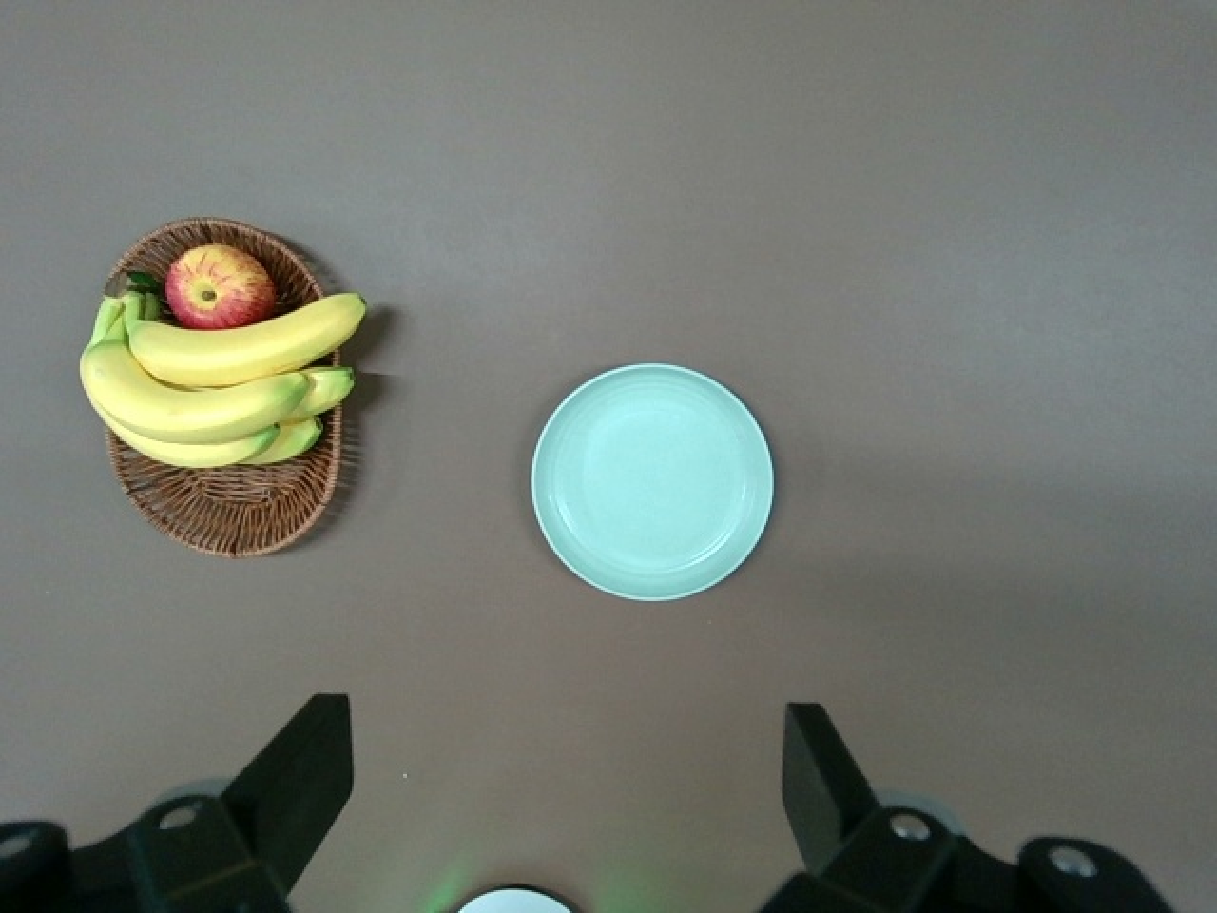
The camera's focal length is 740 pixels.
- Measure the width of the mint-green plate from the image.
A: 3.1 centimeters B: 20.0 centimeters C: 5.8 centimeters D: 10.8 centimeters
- B
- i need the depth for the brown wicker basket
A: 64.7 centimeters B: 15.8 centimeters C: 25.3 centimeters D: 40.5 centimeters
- A
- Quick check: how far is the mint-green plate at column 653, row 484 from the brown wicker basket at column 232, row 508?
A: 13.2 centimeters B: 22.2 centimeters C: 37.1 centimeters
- C
